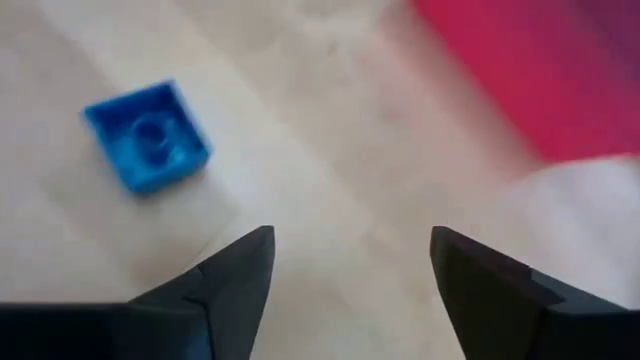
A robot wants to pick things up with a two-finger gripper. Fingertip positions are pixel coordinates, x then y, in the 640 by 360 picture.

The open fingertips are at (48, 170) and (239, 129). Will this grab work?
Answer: Yes

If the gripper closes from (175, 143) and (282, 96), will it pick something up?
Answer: No

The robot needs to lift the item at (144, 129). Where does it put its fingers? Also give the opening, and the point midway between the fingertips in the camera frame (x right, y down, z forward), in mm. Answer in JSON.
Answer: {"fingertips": [[81, 177], [216, 123]], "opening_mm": 55, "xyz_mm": [-68, -14, 132]}

